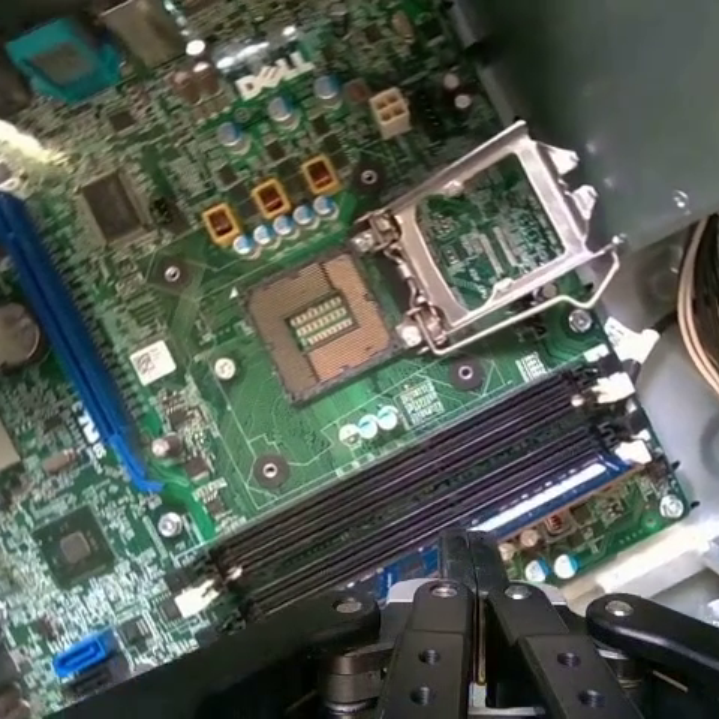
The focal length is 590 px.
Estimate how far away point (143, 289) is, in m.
0.202
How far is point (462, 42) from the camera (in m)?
0.204
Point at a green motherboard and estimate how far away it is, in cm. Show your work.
Location: (161, 186)
Opposite edges: (39, 96), (327, 487)
Size in pixels = sqrt((327 - 39)^2 + (487 - 96)^2) = 486 px
Actual size: about 16.6 cm
Depth = focal length * actual size / size in pixels = 590 * 16.6 / 486 = 20.2 cm
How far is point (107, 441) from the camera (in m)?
0.192
